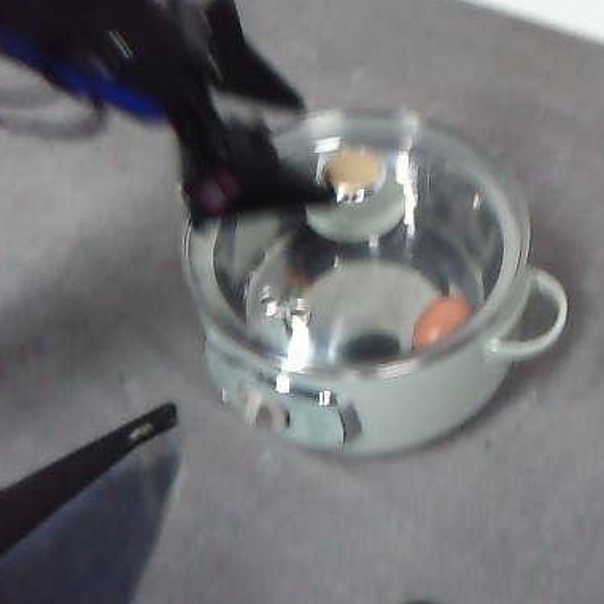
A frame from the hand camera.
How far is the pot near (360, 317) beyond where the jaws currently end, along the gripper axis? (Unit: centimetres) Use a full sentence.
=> The forward distance from the fingertips along the gripper's axis to the pot near (360, 317) is 41.4 cm.
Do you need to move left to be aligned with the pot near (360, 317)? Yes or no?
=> yes
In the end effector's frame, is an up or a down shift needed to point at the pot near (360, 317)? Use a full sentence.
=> In the gripper's own frame, the vertical direction toward the pot near (360, 317) is down.
